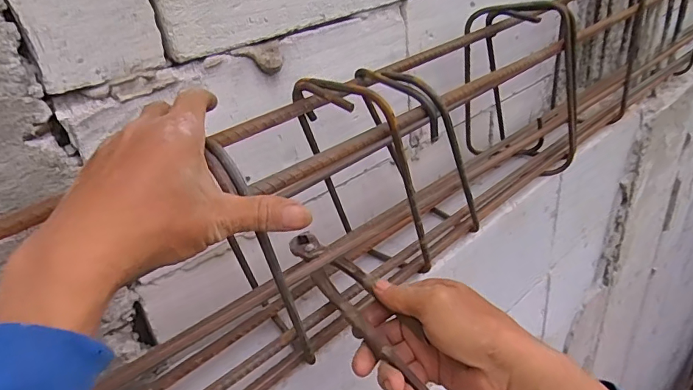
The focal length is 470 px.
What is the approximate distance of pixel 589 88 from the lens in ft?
2.95

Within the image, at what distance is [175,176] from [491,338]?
0.23 m

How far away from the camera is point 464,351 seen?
323mm

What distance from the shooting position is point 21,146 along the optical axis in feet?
1.16

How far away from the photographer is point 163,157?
248mm

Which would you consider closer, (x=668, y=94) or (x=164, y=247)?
(x=164, y=247)

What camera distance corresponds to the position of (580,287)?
95.4 cm

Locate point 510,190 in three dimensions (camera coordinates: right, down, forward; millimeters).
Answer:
(223, -6, 633)

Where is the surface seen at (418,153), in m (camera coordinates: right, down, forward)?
(0.104, -0.060, 0.673)

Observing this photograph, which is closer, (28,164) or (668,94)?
(28,164)

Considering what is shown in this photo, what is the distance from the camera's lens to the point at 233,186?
28.9 centimetres

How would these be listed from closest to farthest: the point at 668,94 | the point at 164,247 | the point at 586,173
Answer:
the point at 164,247 < the point at 586,173 < the point at 668,94

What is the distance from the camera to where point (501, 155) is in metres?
0.69

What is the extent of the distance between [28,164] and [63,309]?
0.22m

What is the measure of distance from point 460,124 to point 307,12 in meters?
0.32

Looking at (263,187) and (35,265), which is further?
(263,187)

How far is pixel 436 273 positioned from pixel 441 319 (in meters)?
0.23

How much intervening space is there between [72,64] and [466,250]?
1.499 feet

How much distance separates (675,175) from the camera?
1.09 meters

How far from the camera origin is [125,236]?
222 millimetres

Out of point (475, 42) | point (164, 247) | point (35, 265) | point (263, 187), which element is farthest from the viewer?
point (475, 42)

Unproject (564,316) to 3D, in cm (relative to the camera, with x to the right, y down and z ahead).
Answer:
(43.8, 24.4, 93.6)

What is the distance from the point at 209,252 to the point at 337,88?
0.23 metres
